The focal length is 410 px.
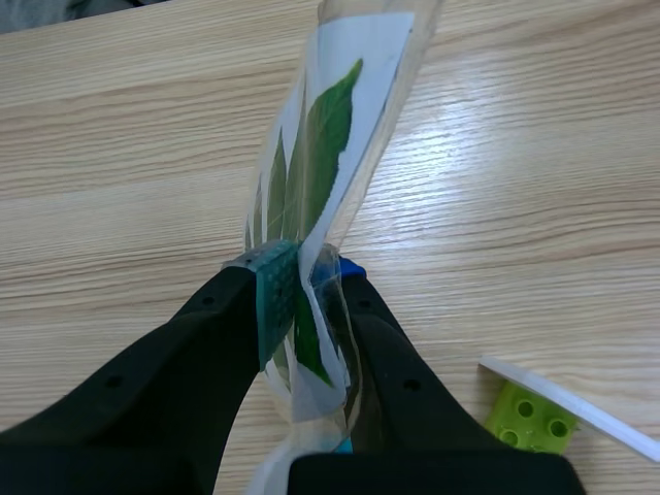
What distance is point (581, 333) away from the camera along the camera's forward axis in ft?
0.742

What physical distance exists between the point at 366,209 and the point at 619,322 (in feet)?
0.523

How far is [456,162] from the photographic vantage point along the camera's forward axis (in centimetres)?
26.0

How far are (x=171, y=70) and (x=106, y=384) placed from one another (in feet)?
0.989

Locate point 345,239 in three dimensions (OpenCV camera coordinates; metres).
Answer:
(0.006, -0.004, 0.257)

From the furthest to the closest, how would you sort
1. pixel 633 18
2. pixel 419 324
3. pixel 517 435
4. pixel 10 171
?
pixel 10 171, pixel 633 18, pixel 419 324, pixel 517 435

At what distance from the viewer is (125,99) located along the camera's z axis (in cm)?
30.6

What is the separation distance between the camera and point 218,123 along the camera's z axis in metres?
0.290

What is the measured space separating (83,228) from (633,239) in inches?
14.12

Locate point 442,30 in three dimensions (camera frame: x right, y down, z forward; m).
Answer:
(0.076, -0.153, 0.285)

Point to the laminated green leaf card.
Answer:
(331, 133)

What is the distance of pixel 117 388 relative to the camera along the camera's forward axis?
6.4cm

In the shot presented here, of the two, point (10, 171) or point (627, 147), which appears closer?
point (627, 147)

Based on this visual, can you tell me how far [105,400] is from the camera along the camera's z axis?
61 millimetres

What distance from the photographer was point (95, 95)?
31.0 cm

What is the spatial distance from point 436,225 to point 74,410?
221 millimetres

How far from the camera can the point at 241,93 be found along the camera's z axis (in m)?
0.293

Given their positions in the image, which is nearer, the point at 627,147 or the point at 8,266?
the point at 627,147
